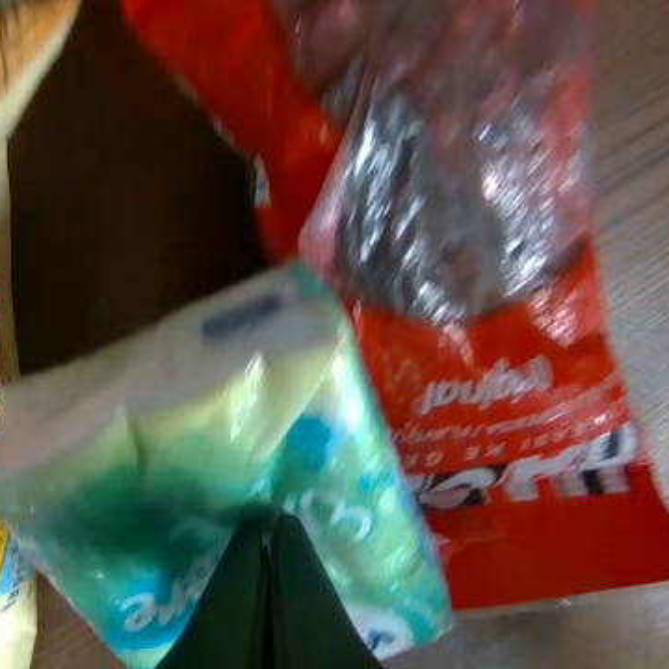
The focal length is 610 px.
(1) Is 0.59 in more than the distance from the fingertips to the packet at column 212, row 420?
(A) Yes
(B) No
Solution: (B)
